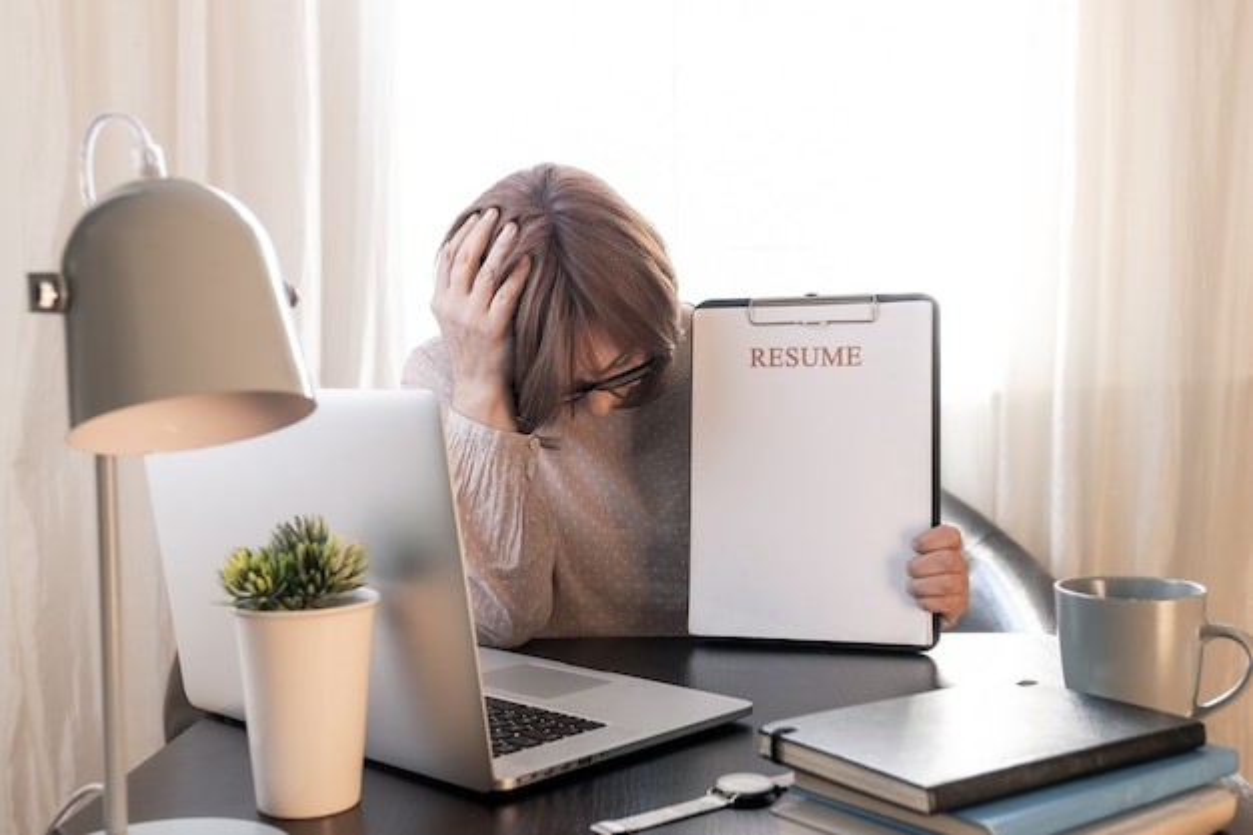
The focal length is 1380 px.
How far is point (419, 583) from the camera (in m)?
0.848
